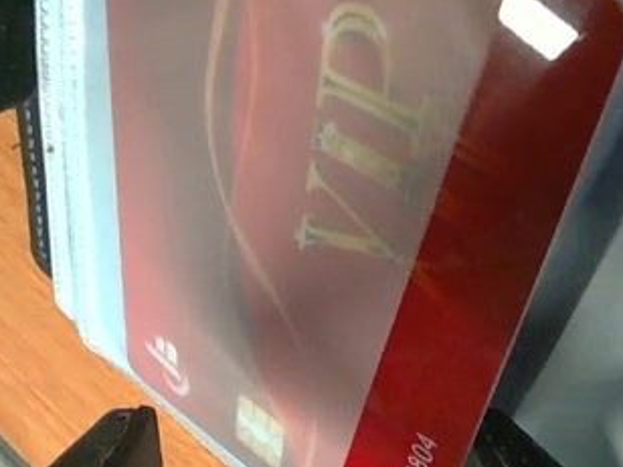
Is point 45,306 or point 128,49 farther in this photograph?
point 45,306

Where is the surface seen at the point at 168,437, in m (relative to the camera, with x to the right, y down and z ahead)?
(-0.028, 0.040, 0.162)

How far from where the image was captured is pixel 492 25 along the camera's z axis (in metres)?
0.06

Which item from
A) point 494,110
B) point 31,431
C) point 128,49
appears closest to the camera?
point 494,110

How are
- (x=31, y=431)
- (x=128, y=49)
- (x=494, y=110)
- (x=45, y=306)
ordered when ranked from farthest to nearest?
(x=31, y=431) > (x=45, y=306) > (x=128, y=49) > (x=494, y=110)

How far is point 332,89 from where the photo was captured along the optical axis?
0.235ft

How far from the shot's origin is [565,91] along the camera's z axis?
6.0cm

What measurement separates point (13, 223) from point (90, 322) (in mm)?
41

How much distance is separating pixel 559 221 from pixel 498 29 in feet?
0.05

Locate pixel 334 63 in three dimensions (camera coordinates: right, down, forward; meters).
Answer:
(0.002, -0.015, 0.070)

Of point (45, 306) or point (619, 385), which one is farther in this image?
point (45, 306)

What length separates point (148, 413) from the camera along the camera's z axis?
0.315 ft

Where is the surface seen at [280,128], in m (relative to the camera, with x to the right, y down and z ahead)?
(-0.003, -0.010, 0.078)

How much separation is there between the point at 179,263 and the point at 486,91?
0.05 metres

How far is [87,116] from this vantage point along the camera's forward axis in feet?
0.31

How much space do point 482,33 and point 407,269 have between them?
0.03 metres

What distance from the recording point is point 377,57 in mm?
68

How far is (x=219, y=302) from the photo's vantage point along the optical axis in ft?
0.32

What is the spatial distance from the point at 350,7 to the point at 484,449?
4.8 cm

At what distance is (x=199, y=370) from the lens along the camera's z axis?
4.34 inches

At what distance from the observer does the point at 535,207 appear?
0.07 m

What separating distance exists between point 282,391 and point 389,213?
3.4cm

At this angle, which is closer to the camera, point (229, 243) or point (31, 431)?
point (229, 243)
